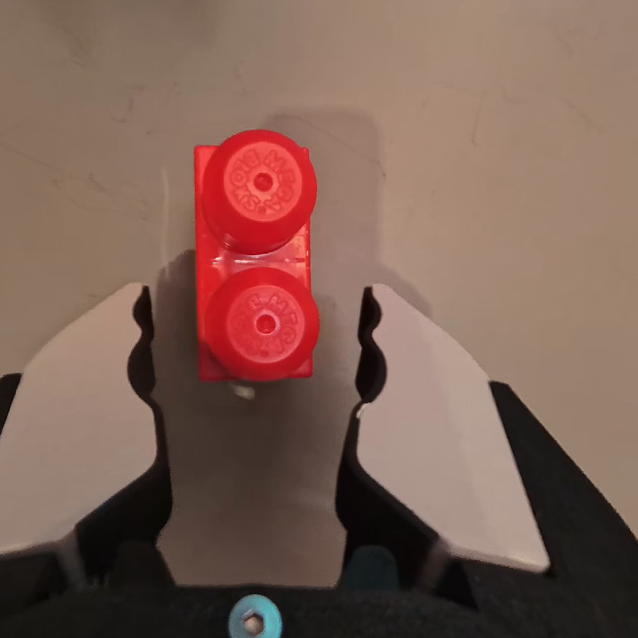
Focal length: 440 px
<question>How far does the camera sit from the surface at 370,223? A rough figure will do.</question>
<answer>around 19 cm</answer>
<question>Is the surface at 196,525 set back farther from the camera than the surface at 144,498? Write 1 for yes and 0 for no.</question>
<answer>1</answer>
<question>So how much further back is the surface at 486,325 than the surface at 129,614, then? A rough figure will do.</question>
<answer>around 15 cm</answer>
